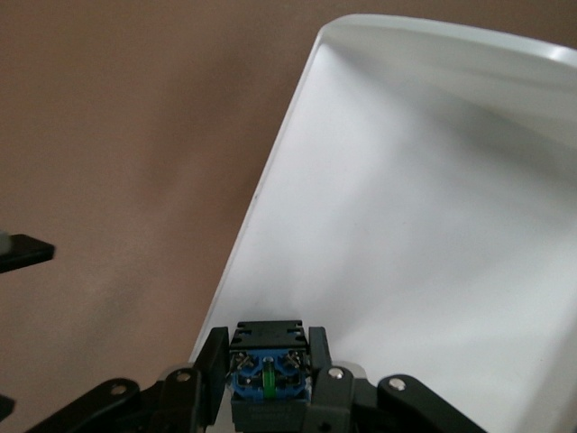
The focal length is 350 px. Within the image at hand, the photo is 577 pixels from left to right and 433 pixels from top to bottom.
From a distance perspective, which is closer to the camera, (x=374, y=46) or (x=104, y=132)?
(x=374, y=46)

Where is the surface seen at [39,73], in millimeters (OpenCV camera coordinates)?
(-249, -143, 342)

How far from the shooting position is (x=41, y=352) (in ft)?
1.272

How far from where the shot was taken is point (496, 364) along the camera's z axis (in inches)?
7.13

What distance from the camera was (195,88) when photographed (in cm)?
35.0

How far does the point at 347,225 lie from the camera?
166 millimetres

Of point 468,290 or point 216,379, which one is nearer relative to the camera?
point 216,379

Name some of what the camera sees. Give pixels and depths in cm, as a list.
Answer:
- button (268, 366): 14.3 cm

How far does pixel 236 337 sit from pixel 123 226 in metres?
0.268

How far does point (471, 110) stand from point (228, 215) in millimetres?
266

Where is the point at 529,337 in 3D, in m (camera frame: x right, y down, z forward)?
(0.123, 0.062, 0.178)

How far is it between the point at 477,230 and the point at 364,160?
6.6 cm

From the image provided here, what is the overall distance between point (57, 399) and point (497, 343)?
0.456 meters

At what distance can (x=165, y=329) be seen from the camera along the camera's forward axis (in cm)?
38.8

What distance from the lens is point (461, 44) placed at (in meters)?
0.113

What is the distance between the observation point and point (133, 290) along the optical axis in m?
0.380

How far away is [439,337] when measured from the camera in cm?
17.9
